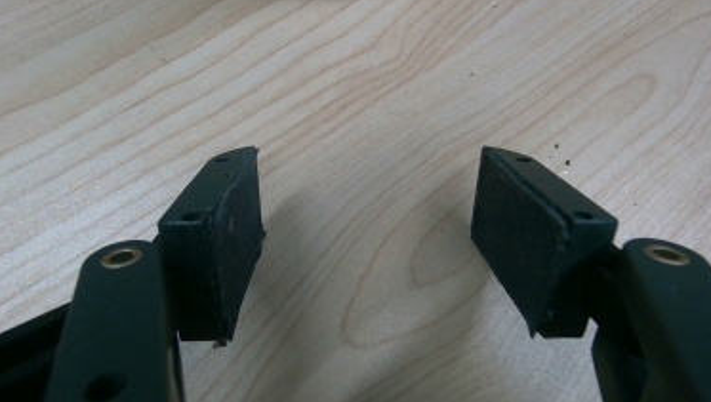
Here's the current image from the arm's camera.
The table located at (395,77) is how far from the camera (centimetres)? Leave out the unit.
13.1

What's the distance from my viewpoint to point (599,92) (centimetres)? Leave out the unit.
13.2

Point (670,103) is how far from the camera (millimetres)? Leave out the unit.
131

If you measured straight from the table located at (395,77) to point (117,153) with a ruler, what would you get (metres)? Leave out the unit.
0.086

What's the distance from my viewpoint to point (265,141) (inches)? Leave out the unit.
4.7

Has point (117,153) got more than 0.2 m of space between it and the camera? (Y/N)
N

